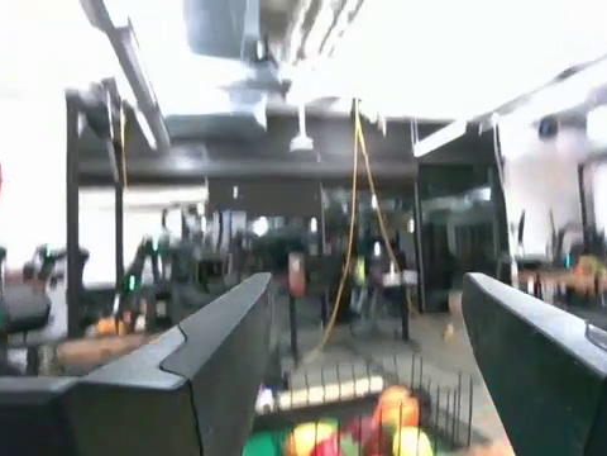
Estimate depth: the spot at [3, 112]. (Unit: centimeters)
322.0 cm
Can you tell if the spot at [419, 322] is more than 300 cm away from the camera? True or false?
True
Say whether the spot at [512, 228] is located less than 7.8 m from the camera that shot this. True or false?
True
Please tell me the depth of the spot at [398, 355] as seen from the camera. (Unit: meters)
3.996 m
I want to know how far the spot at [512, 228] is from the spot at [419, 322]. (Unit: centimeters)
163.2 cm
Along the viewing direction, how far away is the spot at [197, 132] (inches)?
174.0 in
